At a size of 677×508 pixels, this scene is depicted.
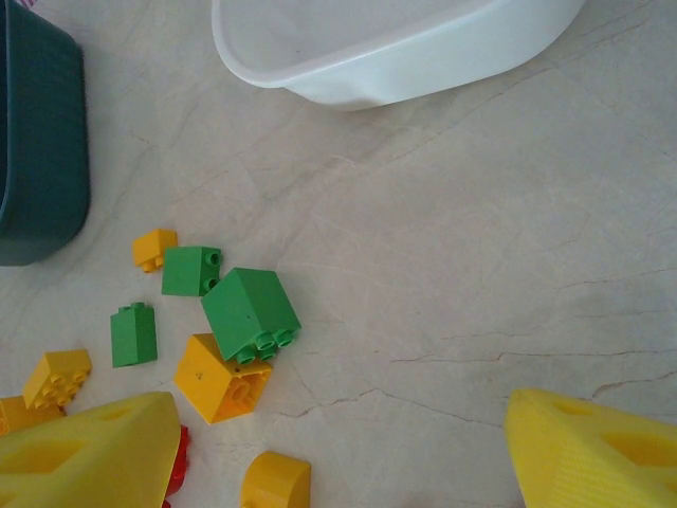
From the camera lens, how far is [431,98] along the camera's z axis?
19.9cm

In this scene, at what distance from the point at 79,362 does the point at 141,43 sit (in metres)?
0.271

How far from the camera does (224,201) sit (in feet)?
0.892

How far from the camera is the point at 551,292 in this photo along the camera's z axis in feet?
0.534

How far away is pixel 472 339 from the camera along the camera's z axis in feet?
0.583

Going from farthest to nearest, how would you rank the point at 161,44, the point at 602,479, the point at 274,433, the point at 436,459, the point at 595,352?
the point at 161,44 > the point at 274,433 > the point at 436,459 > the point at 595,352 > the point at 602,479

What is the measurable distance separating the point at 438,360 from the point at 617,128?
0.382 feet

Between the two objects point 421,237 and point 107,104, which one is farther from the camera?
point 107,104

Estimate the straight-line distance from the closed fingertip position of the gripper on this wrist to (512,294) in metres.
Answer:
0.108

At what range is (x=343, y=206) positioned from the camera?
22.1cm

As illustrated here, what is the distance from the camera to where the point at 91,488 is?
63 millimetres

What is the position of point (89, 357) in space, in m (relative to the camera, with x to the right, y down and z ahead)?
(-0.205, 0.085, 0.346)

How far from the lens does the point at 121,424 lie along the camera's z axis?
7.4 cm

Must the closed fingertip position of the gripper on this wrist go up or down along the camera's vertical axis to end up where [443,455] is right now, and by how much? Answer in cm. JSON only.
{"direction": "down", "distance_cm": 5.2}

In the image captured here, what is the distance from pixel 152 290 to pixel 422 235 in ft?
0.690

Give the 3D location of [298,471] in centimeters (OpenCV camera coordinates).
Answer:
(-1.8, 11.0, 21.1)

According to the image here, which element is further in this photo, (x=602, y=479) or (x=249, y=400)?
(x=249, y=400)

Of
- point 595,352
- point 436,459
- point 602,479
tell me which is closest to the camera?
point 602,479

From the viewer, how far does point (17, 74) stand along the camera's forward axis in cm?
33.2

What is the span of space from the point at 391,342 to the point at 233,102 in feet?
0.625

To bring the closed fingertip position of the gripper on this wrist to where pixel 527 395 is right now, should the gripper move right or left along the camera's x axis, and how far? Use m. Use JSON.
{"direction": "right", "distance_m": 0.038}

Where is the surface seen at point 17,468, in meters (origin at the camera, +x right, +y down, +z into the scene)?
(-0.051, 0.034, 0.067)

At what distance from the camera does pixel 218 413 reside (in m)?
0.219

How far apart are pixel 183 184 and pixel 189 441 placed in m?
0.175

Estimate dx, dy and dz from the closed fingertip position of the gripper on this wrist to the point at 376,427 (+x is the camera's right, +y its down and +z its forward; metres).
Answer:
(0.019, 0.047, 0.105)

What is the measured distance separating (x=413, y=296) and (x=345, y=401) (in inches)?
2.52
